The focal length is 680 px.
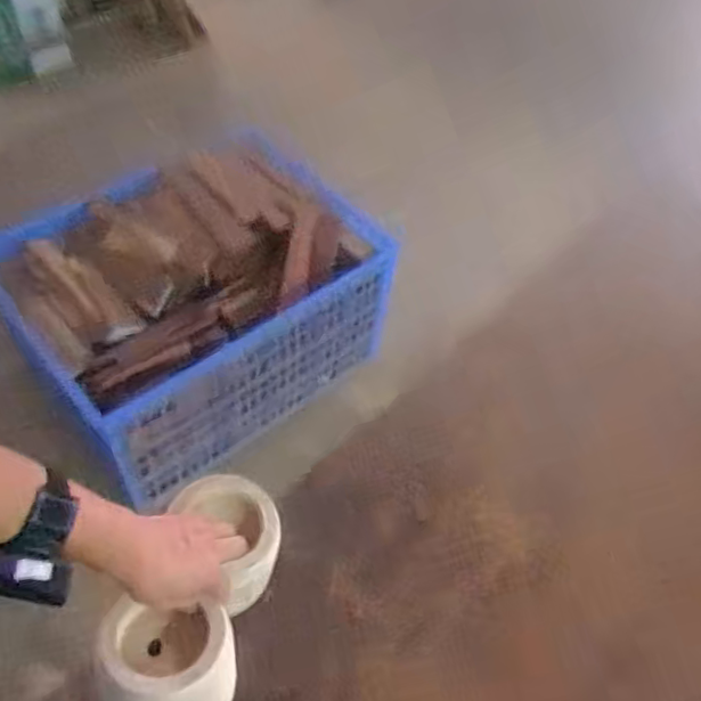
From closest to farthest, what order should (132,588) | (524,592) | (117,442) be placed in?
(132,588) → (117,442) → (524,592)

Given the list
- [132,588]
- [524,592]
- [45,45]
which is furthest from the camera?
[45,45]

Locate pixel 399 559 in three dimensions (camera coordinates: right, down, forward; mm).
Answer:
(110, 468, 1511)

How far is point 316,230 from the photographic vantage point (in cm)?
161.5

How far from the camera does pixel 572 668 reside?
139.0cm

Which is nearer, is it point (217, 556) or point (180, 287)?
point (217, 556)

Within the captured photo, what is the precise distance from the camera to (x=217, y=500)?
74.9 centimetres

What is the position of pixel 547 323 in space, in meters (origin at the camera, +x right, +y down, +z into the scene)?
(0.529, -0.073, 1.841)

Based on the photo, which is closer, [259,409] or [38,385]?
[38,385]

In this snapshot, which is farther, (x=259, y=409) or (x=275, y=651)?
(x=259, y=409)

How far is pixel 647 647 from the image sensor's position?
4.481ft

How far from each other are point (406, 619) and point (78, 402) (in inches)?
32.21

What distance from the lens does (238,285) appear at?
1525 millimetres

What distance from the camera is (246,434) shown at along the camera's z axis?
5.243ft

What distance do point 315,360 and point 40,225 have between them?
26.31 inches

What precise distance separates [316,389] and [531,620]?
0.72 m

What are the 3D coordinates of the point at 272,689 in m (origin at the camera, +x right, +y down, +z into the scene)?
(-0.155, 0.678, 1.335)

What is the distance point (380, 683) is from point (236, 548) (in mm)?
857

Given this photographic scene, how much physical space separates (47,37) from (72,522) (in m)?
2.08

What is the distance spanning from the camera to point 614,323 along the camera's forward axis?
1.80m

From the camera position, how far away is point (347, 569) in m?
1.50

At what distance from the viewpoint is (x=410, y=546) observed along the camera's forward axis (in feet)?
5.01

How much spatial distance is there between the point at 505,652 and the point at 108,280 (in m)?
1.16
